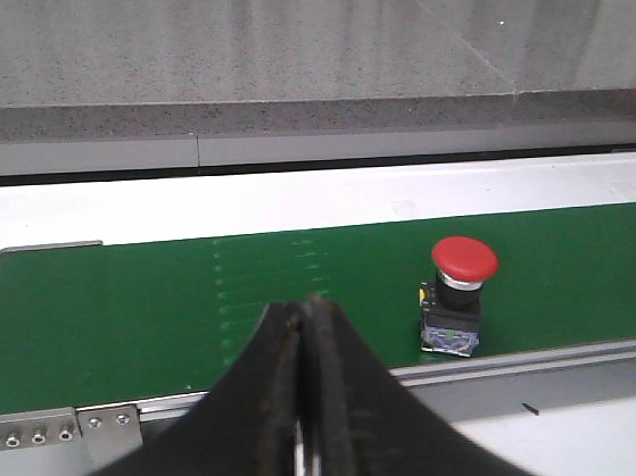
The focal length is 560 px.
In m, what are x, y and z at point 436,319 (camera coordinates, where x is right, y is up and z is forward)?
(0.076, -0.053, 0.366)

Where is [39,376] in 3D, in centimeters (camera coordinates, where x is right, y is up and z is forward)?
(-17.0, -8.5, 34.3)

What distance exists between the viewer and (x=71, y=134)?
58.6 cm

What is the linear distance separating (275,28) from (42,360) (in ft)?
1.892

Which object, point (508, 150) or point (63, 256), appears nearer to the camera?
point (63, 256)

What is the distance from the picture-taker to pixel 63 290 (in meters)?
0.402

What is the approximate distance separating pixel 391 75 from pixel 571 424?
1.394 feet

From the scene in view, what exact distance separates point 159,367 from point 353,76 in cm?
43.6

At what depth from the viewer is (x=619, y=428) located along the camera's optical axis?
0.425 m

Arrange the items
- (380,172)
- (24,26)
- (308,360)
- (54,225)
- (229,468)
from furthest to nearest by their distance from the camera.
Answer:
(24,26)
(380,172)
(54,225)
(308,360)
(229,468)

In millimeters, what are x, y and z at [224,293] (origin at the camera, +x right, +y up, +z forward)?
(-68, -41, 408)

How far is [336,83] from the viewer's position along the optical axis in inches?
25.29

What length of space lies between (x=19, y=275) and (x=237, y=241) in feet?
0.532

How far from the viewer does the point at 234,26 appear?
77.6cm

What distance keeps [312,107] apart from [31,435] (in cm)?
42.1

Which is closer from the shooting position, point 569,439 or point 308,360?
point 308,360

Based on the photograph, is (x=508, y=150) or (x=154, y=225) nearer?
(x=154, y=225)

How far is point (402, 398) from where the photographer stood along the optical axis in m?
0.081

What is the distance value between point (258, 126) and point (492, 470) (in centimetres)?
58.4

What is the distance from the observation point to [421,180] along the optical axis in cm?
67.2

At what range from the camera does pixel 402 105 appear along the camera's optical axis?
2.071 ft

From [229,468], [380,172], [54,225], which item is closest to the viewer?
[229,468]

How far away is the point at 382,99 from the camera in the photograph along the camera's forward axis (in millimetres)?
622
